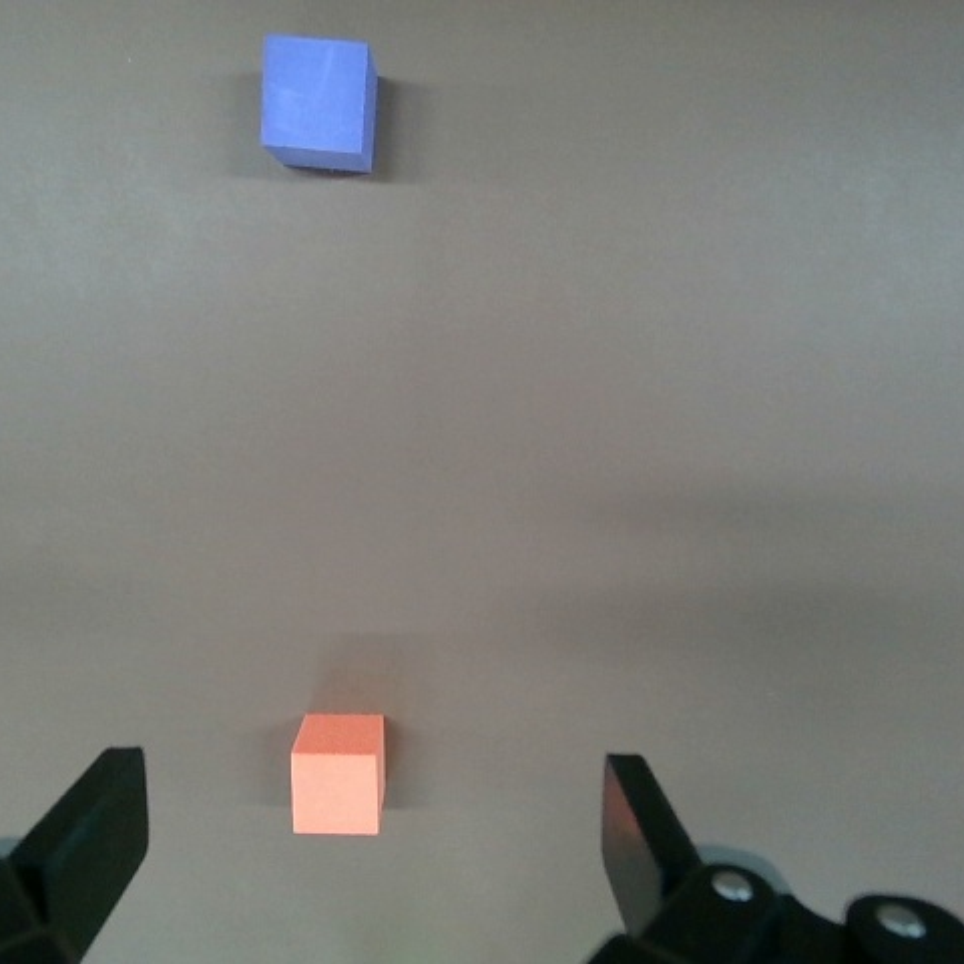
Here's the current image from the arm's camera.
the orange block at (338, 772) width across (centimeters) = 6
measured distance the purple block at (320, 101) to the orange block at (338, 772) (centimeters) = 43
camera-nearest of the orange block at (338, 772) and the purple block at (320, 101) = purple block
